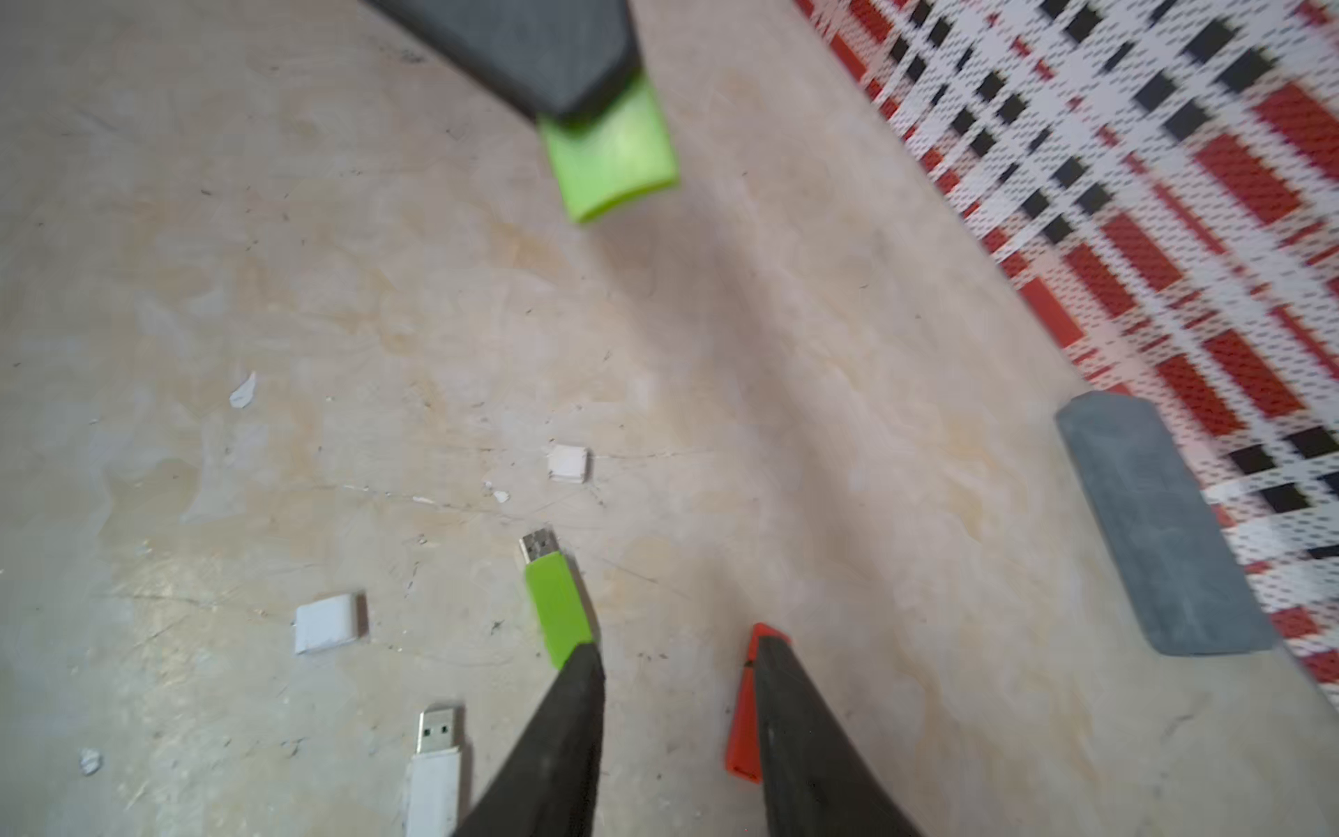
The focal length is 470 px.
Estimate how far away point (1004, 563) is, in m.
0.292
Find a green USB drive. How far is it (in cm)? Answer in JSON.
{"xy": [556, 605], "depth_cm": 20.1}
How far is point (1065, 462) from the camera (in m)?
0.348
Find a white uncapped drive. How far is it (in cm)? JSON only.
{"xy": [434, 775], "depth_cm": 16.8}
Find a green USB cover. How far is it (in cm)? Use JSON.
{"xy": [616, 159], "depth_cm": 6.9}
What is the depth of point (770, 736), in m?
0.081
